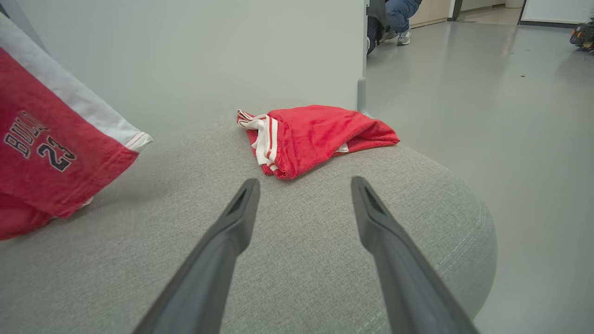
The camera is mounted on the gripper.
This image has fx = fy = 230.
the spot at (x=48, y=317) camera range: 18.0 centimeters
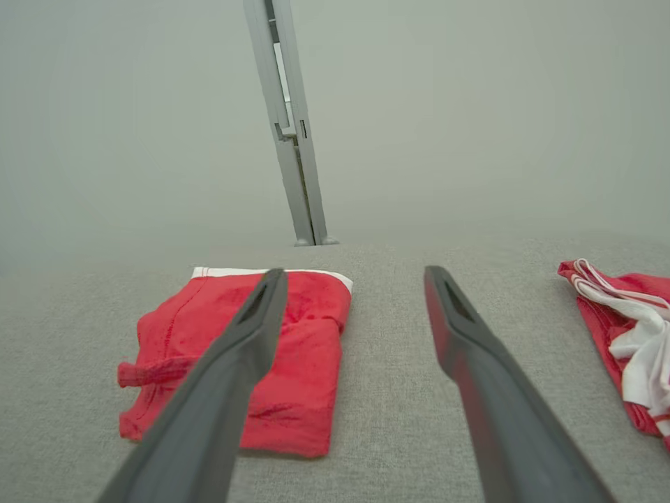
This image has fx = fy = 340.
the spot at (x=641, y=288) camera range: 28.2 centimeters
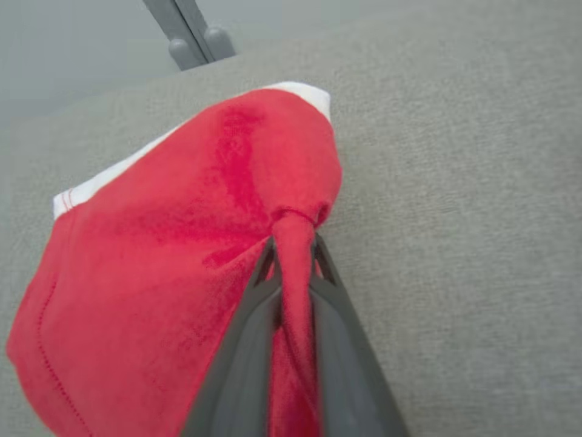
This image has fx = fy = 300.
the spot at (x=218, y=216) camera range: 14.1 centimeters
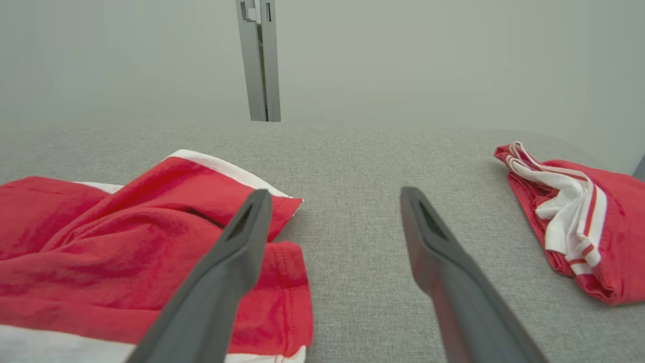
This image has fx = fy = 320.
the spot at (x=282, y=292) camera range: 21.8 centimeters
